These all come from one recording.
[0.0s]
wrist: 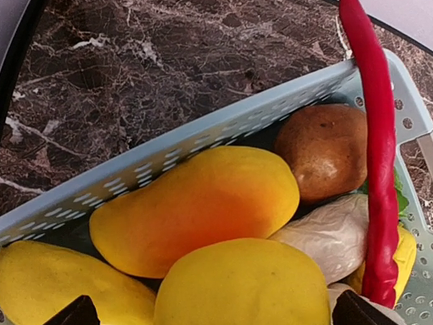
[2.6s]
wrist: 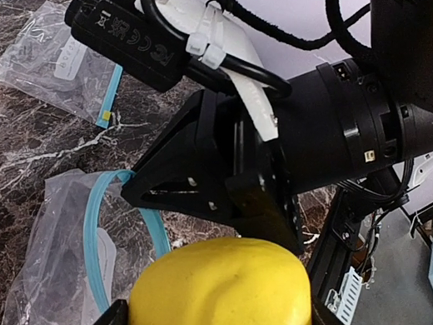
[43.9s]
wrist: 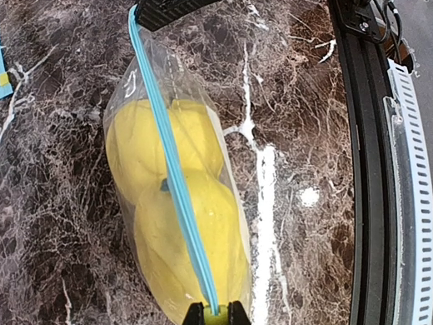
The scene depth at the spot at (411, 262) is 239 mm.
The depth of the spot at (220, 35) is 279 mm.
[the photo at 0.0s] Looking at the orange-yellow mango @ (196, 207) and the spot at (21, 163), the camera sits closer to the orange-yellow mango @ (196, 207).
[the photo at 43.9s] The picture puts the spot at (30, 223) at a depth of 188 mm.
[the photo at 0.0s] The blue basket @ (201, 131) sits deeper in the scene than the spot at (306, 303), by 31 mm.
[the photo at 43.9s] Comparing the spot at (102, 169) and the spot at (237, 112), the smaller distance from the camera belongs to the spot at (102, 169).
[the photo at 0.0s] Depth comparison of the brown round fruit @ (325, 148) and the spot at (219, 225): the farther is the brown round fruit @ (325, 148).
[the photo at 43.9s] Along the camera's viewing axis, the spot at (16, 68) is 224 mm out.
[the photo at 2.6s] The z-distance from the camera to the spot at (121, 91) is 395 mm.
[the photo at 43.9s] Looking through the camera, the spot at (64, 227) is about 194 mm away.
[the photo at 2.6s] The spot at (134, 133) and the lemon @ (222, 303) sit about 325 mm from each other.
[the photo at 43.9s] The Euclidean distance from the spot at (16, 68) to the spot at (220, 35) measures 213 mm.
